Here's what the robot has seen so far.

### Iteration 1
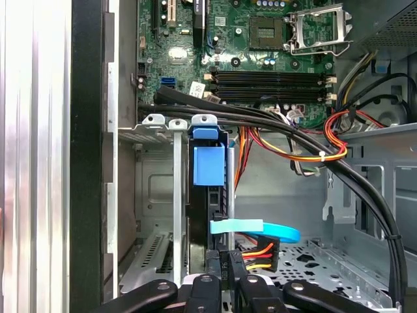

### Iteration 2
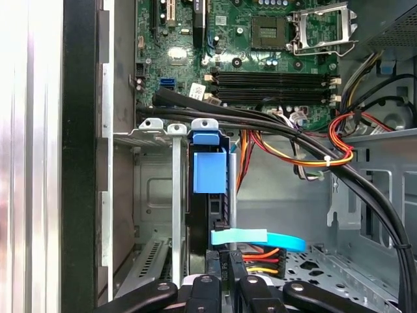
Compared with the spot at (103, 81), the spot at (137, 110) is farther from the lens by 5.5 inches.
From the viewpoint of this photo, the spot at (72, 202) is 5.7 inches away.
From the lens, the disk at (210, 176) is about 6.5 inches away.
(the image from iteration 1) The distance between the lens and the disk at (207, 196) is 7.0 inches.
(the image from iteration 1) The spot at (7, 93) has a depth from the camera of 12.6 inches.
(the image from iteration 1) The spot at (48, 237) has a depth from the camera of 12.8 inches.
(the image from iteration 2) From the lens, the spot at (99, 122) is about 6.0 inches away.
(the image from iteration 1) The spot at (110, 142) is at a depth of 6.4 inches.
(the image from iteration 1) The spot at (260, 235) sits 7.2 inches from the camera.
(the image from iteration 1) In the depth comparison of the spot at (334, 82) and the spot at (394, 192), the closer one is the spot at (394, 192).
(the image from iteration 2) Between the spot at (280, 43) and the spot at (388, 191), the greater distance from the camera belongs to the spot at (280, 43).
